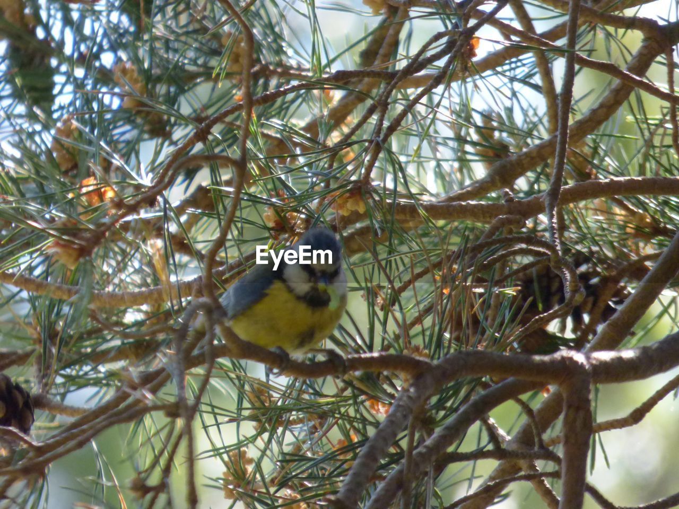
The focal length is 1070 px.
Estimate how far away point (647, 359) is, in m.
0.397
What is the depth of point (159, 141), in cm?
53.6
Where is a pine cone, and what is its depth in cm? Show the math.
Position in the image: (555, 296)
Edges: (520, 290), (627, 295)
Size in the image = sqrt((627 - 520)^2 + (295 - 290)^2) = 107 px
Actual size: about 5.3 cm
Depth = focal length * actual size / size in the image = 1070 * 5.3 / 107 = 53.0 cm
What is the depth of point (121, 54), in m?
0.535
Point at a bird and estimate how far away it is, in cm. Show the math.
Position in the image: (290, 296)
Edges: (240, 338), (341, 252)
Size in the image = sqrt((341 - 240)^2 + (338 - 252)^2) = 133 px
Actual size: about 6.0 cm
Depth = focal length * actual size / size in the image = 1070 * 6.0 / 133 = 48.3 cm
